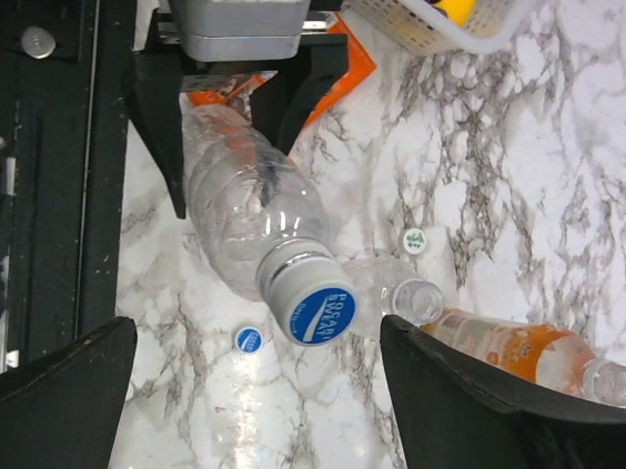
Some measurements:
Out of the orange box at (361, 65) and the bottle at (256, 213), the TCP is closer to the bottle.
